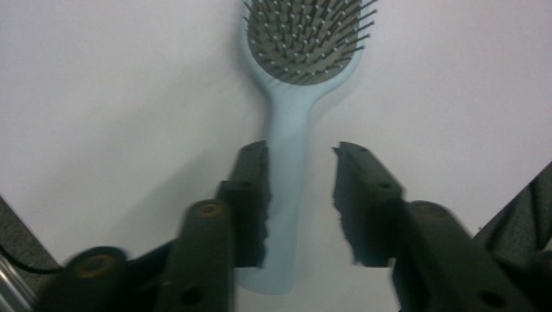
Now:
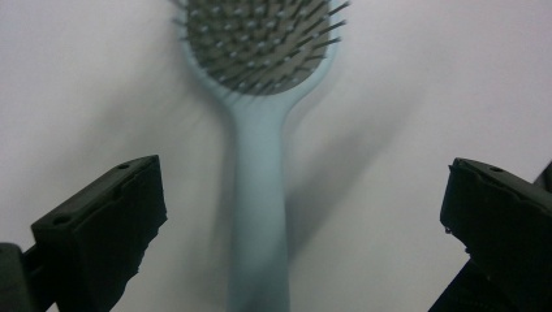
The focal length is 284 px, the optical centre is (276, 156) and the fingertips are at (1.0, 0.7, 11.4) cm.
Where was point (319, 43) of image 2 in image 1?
[347, 51]
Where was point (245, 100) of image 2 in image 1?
[283, 87]
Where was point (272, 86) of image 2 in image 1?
[307, 78]
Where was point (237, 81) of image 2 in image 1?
[280, 70]
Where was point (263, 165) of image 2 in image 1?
[290, 138]
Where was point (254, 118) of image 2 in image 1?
[288, 102]
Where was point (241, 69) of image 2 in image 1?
[285, 62]
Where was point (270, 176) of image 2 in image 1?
[295, 143]
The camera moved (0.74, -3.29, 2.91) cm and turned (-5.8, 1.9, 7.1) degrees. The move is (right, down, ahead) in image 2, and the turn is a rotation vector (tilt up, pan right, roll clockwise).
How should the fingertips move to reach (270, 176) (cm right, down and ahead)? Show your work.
Match in image 1: (295, 143)
Lens distortion: small
With the camera's turn undone = (295, 143) rotated by (5.8, -1.9, -7.1) degrees = (282, 112)
Disparity in y = 112 − 176 = -64 px
Pixels from centre = 112 − 156 = -44 px
Depth = (focal length × move down − pixels from centre × move ahead) / disparity = (284 × (-3.29) − (-44) × 2.91) / (-64) = (-934.36 − (-128.04)) / (-64) = -806.32 / (-64) = 12.6 cm
Right of the camera = (x − centre x) × depth / focal length = (270 − 276) × 12.6 / 284 = -0.3 cm
Down from the camera = (y − centre y) × depth / focal length = (176 − 156) × 12.6 / 284 = 0.9 cm
Offset = (right, down, depth) − fingertips = (-0.3, 0.9, 12.6) − (1.0, 0.7, 11.4) = (-1.3, 0.2, 1.2) cm
If I closed now, would that point be between the fingertips? maybe
